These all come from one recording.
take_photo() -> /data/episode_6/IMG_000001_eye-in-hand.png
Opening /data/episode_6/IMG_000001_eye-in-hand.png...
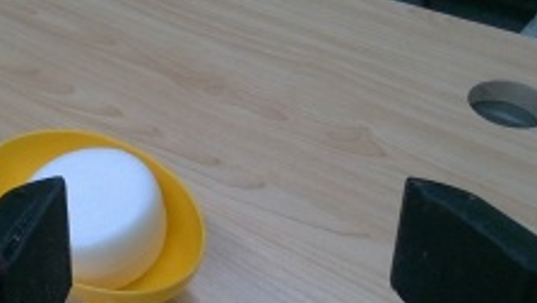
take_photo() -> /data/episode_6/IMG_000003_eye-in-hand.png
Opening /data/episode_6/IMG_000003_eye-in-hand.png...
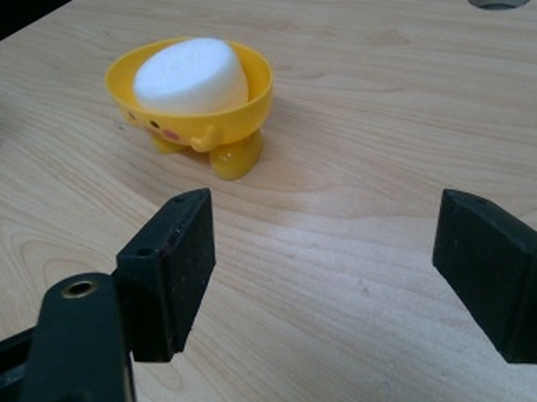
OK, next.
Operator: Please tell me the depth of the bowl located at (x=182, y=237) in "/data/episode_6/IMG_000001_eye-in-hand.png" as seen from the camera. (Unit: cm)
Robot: Roughly 22.9 cm.
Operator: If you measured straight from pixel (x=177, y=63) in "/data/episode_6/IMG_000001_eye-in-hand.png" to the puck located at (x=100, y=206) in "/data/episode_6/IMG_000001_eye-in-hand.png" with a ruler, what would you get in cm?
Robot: Approximately 20.7 cm.
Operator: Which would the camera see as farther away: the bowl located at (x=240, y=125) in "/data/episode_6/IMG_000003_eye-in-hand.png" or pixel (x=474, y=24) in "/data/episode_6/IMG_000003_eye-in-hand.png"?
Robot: Pixel (x=474, y=24) in "/data/episode_6/IMG_000003_eye-in-hand.png" lies farther out.
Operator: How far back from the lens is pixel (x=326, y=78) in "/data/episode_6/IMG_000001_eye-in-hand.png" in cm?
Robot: About 38.8 cm from the camera.
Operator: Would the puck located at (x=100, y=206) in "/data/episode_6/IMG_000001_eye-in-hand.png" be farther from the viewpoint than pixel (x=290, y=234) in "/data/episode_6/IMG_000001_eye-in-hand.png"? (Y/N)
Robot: N
